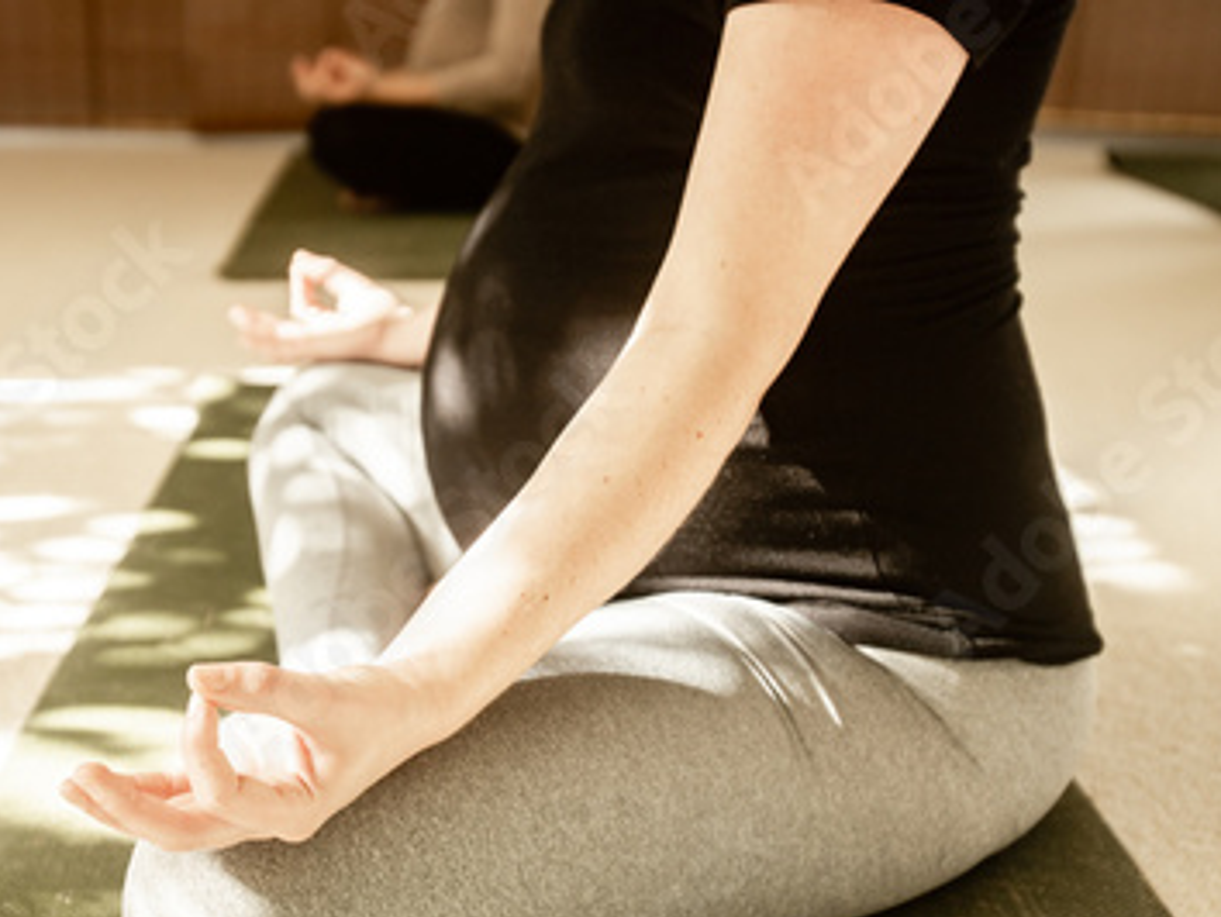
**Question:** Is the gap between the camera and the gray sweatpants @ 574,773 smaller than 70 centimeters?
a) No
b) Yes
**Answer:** a) No

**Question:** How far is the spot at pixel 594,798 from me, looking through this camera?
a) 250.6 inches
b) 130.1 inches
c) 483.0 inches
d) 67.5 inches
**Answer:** d) 67.5 inches

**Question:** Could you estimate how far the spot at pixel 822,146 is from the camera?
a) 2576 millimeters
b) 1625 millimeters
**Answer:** b) 1625 millimeters

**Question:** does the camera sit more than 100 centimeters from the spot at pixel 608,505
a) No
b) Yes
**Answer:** b) Yes

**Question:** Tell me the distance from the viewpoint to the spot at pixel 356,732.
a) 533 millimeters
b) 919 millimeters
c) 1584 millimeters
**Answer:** c) 1584 millimeters

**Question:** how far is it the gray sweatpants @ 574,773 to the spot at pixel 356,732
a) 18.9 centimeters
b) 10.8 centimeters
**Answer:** a) 18.9 centimeters

